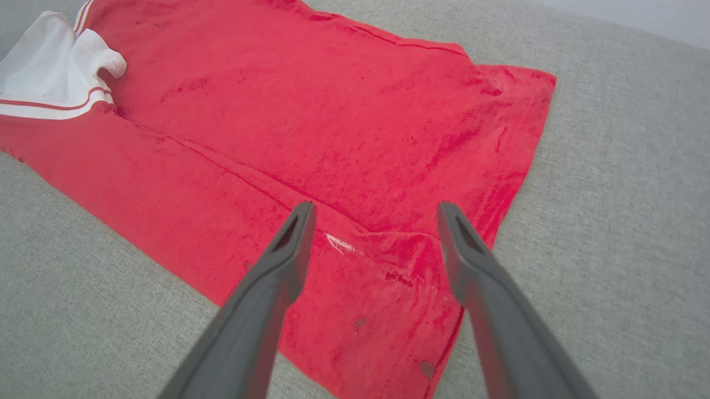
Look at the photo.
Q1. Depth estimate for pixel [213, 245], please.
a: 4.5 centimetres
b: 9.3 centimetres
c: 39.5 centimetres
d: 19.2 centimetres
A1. d

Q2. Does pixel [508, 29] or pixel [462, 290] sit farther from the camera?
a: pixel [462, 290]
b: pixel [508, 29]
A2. b

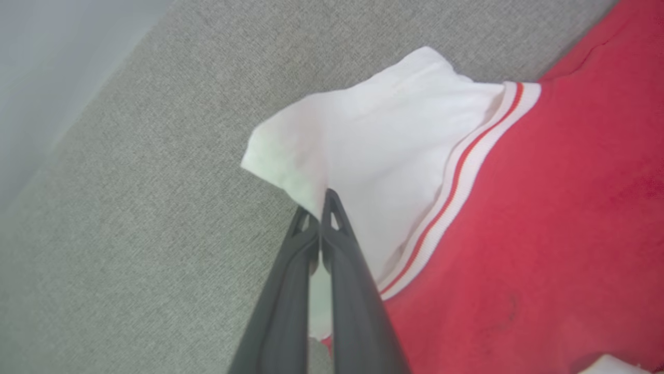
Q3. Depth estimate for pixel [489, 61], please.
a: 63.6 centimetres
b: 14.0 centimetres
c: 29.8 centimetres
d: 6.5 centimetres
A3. b

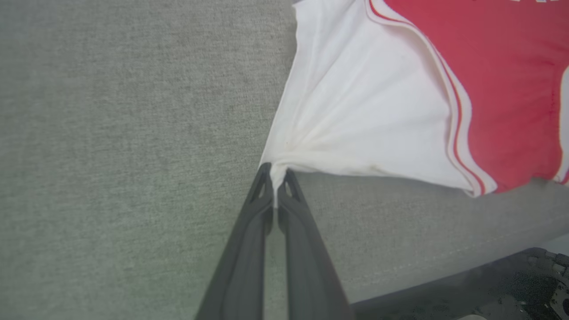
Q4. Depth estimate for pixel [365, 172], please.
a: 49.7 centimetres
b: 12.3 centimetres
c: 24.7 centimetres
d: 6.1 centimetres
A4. b

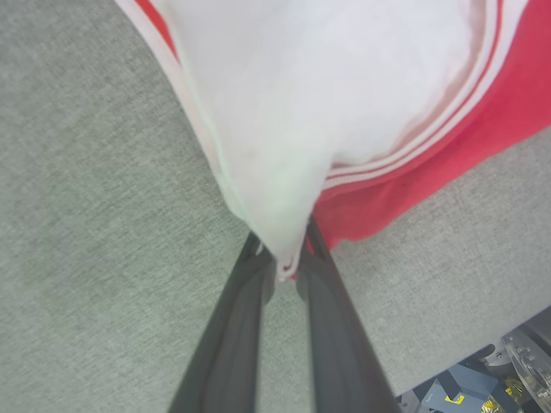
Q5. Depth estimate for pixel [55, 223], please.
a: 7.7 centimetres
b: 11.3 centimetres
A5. b

